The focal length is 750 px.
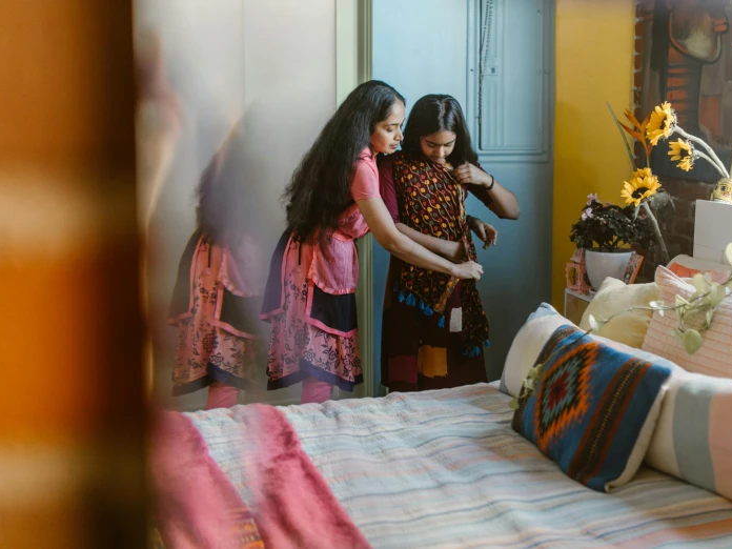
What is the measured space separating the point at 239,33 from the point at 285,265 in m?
0.46

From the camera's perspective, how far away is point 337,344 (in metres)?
1.93

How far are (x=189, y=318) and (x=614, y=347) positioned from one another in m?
1.04

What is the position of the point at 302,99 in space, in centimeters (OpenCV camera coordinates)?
(-7, -19, 80)

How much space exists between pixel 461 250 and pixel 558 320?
69 cm

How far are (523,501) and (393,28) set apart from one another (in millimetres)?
1606

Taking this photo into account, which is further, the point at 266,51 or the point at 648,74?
the point at 648,74

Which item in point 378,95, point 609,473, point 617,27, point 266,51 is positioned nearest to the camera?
point 266,51

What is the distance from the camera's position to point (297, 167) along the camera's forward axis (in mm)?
913

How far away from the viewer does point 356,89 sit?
1647mm

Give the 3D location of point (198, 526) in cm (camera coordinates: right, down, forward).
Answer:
(-8, 12, 35)

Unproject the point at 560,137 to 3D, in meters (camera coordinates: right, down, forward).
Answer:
(0.66, -0.47, 2.55)

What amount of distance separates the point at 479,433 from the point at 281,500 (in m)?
0.56

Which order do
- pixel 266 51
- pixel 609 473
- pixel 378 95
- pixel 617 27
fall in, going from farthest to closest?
pixel 617 27
pixel 378 95
pixel 609 473
pixel 266 51

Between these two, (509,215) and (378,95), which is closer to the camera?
(378,95)

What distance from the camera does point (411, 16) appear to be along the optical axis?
7.56 ft

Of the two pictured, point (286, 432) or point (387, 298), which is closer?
point (286, 432)

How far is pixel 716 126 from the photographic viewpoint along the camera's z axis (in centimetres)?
205

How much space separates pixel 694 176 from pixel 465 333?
31.9 inches

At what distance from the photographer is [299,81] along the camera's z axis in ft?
3.00

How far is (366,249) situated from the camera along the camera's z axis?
7.11 ft

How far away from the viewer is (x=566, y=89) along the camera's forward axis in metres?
2.51

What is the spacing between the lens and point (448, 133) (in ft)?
7.31
